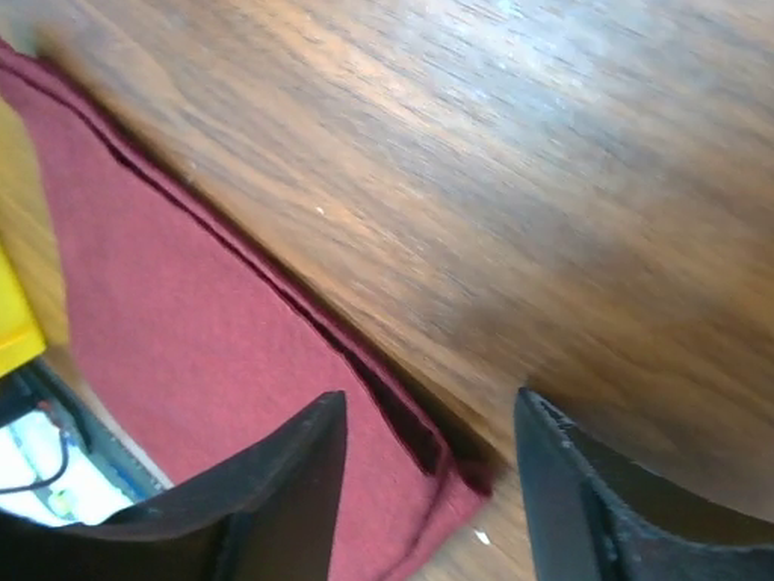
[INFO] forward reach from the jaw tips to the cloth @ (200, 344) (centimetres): 8.4
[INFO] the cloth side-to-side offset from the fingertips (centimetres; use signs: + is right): -10.4
